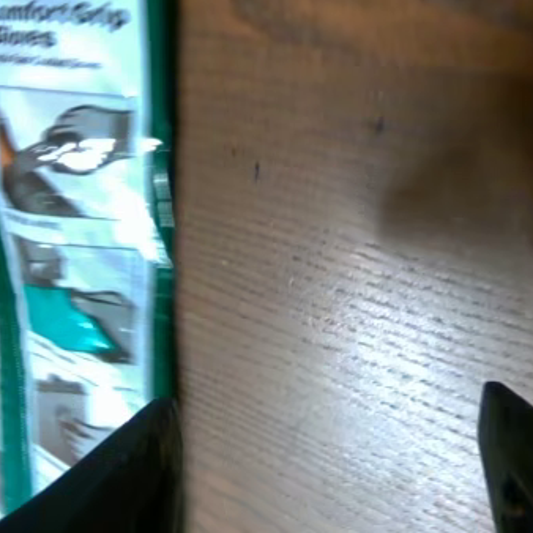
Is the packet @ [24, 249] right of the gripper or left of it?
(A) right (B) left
(B)

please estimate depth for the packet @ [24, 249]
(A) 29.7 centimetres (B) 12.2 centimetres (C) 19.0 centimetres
(C)

